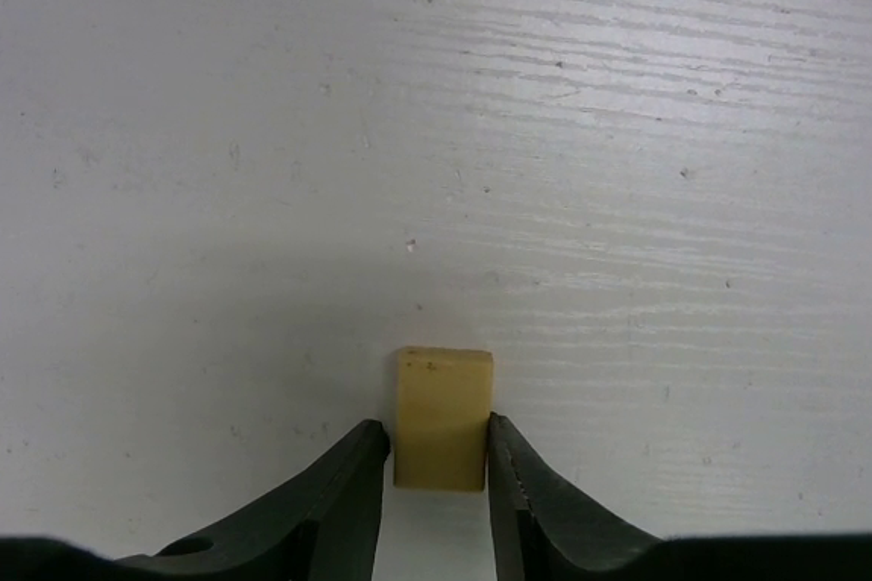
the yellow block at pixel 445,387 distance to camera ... 0.138 meters.
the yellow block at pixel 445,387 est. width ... 0.021 meters.
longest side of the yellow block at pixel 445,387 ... 0.033 meters.
